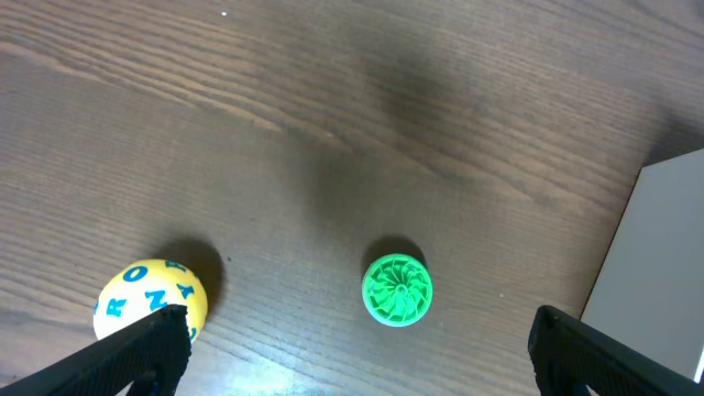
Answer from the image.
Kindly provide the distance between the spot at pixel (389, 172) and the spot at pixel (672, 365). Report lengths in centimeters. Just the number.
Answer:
21
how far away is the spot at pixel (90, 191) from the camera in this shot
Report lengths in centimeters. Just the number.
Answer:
28
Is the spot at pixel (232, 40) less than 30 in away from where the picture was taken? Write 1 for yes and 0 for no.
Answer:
1
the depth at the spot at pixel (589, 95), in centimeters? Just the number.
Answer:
33
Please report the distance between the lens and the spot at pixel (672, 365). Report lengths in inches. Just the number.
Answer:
7
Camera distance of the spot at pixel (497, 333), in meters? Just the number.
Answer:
0.28
